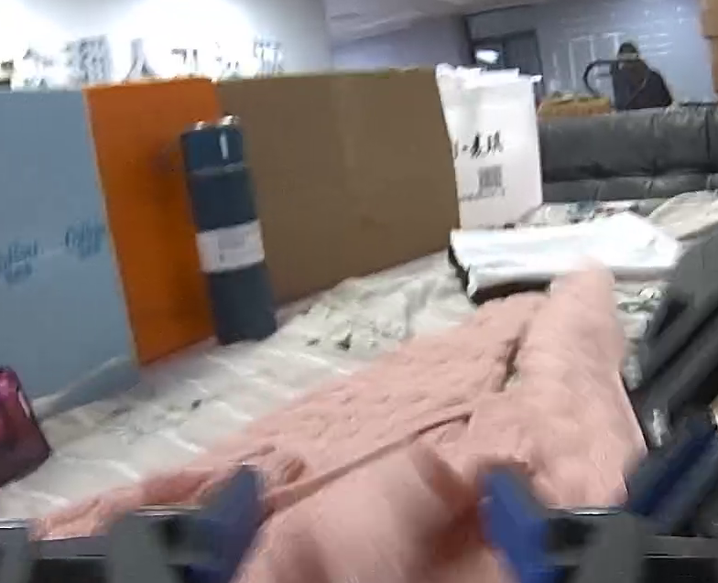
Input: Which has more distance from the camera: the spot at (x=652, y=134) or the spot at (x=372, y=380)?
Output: The spot at (x=652, y=134)
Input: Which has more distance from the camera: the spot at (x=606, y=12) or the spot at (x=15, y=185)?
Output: The spot at (x=606, y=12)
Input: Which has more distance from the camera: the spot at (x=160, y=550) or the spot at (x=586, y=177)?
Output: The spot at (x=586, y=177)
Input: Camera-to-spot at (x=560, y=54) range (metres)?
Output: Approx. 5.70 m
